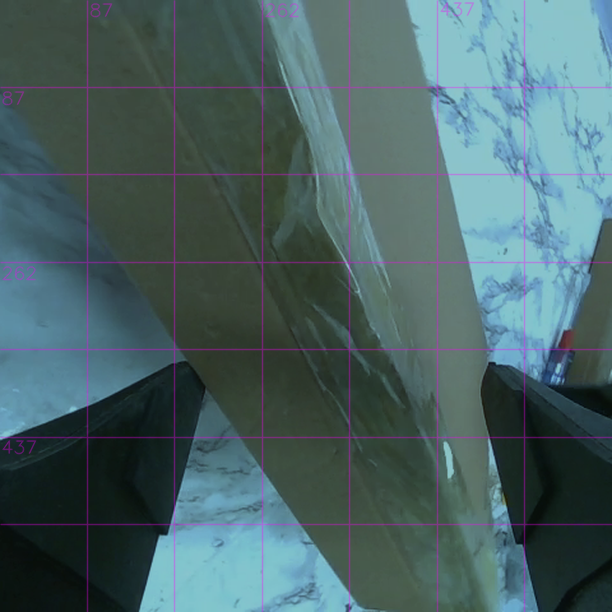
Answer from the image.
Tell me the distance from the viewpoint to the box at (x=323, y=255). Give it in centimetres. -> 11.5 cm.
